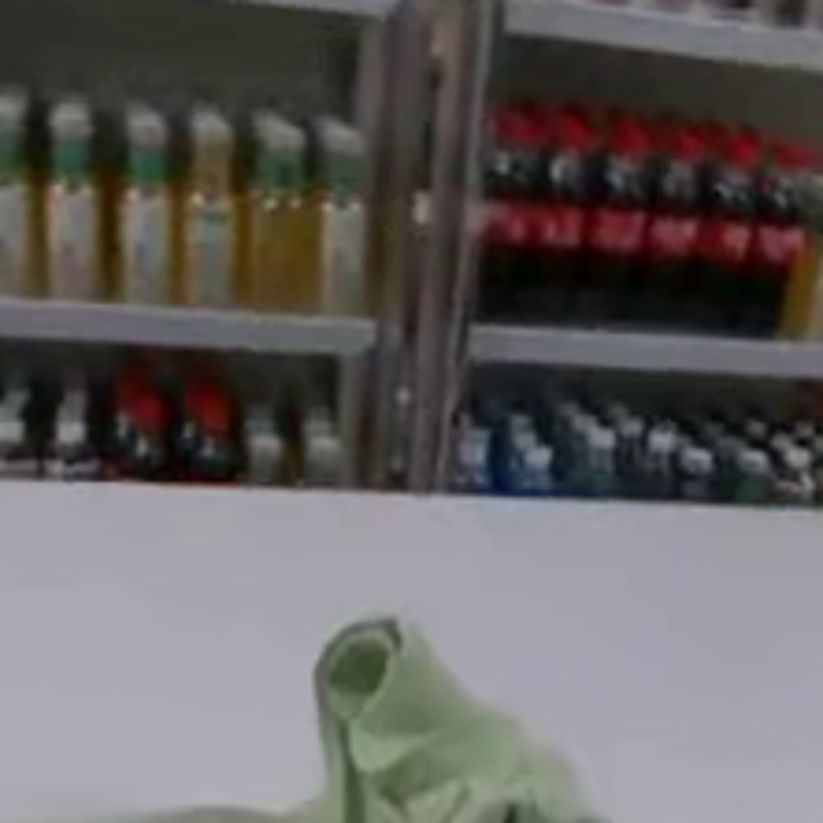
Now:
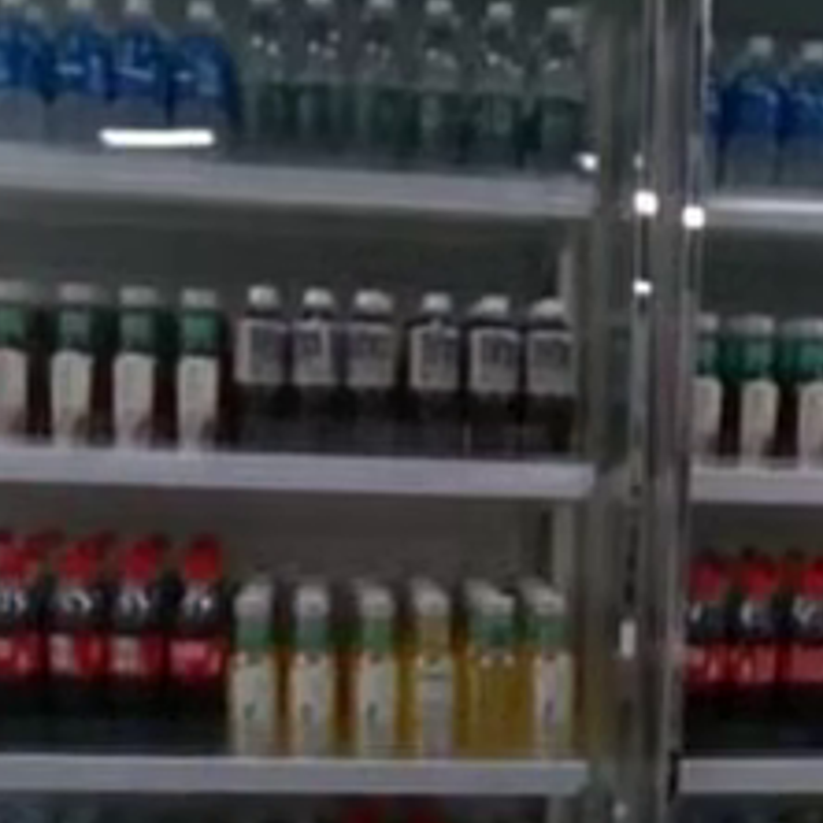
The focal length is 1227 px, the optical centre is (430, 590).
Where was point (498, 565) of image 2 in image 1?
[295, 93]
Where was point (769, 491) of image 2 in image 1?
[592, 29]
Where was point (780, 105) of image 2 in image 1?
out of view
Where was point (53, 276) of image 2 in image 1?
out of view
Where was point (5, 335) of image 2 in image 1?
out of view
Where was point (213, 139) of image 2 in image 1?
out of view
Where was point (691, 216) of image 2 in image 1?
out of view
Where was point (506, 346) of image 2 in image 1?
out of view
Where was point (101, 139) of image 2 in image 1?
out of view
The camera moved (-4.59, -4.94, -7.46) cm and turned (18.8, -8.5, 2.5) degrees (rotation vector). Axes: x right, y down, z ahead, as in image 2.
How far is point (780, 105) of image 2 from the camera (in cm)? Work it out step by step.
Same point in image 1: out of view, so can't triangulate
Depth ≈ 153.8 cm
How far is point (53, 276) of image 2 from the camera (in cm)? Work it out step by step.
Same point in image 1: out of view, so can't triangulate
Depth ≈ 172.9 cm
